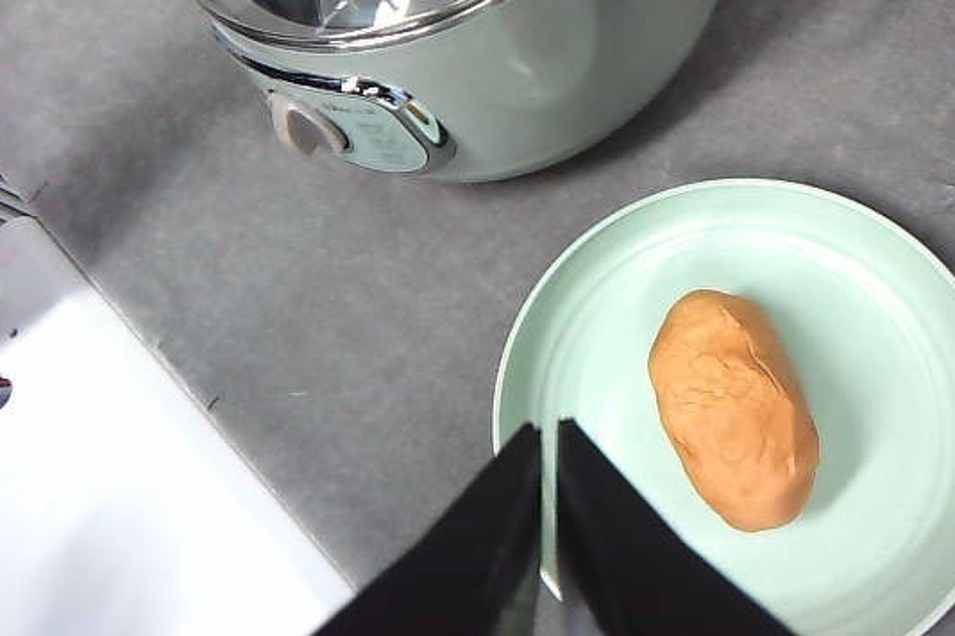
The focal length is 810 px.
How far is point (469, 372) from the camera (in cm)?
39.2
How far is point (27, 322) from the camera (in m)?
0.491
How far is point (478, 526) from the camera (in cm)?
9.1
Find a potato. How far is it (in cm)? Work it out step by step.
Pixel: (739, 427)
Endpoints: (682, 299), (786, 522)
Apparent size = √((786 − 682)² + (522 − 299)²) = 246 px
Physical size ≈ 9.0 cm
Depth = focal length × physical size ÷ apparent size = 810 × 9.0 ÷ 246 = 29.6 cm
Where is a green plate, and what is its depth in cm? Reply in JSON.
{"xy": [886, 338], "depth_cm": 33.3}
